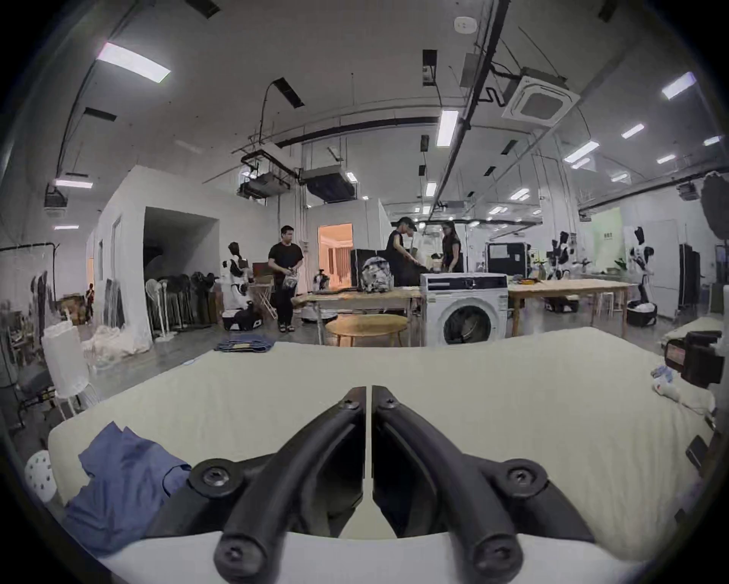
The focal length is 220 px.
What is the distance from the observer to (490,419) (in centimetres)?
39.0

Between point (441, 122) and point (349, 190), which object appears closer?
point (441, 122)

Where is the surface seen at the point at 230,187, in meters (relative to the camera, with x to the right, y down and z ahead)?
(-3.723, -2.919, 4.790)

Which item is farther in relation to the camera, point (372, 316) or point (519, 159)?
point (519, 159)

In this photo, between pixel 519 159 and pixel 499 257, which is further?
pixel 519 159

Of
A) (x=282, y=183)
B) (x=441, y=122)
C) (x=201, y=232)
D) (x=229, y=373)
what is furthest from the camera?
(x=282, y=183)

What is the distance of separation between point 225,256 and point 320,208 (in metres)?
3.365

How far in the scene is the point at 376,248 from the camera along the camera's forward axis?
6.293 meters

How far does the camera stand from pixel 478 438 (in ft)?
1.120

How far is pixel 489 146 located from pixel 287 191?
7.040 meters

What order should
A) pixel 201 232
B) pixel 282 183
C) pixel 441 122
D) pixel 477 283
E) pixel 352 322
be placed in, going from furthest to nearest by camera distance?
pixel 282 183 > pixel 201 232 > pixel 441 122 > pixel 352 322 > pixel 477 283

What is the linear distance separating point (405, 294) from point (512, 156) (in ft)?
28.805

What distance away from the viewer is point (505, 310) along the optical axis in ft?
4.218

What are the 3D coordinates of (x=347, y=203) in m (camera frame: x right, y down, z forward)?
(-0.550, -2.729, 6.295)

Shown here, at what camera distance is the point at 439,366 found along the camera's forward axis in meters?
0.708

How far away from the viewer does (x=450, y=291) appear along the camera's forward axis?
133.8cm

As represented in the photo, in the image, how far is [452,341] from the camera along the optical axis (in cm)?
146.5

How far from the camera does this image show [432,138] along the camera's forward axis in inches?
222.83

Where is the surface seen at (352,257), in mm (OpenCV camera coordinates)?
(-215, -612, 3783)

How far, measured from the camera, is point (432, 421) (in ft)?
1.393

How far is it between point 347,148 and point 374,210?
2.552m

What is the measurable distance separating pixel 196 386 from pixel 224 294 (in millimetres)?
4543

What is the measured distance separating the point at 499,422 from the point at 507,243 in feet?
11.391
